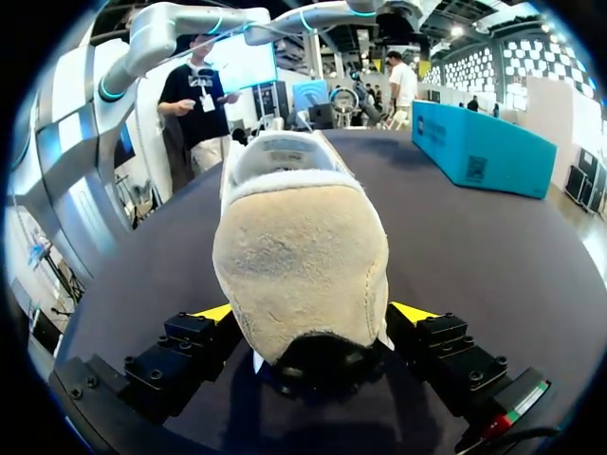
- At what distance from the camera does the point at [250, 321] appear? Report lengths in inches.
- 2.7 inches
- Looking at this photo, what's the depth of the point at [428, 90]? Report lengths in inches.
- 154.6 inches
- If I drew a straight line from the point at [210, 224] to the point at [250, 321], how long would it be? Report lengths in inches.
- 9.9 inches
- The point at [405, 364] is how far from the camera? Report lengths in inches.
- 4.1 inches
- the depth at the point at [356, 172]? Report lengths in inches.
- 14.1 inches
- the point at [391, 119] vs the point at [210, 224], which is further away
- The point at [391, 119]
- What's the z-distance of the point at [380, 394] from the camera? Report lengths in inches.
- 3.5 inches
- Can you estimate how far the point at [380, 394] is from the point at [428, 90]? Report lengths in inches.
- 254.3 inches
